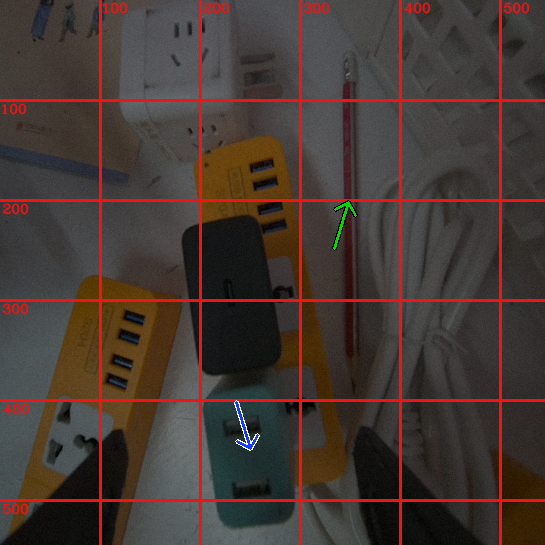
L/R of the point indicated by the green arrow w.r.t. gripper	right
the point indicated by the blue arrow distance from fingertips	0.2 inches
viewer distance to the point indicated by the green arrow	7.0 inches
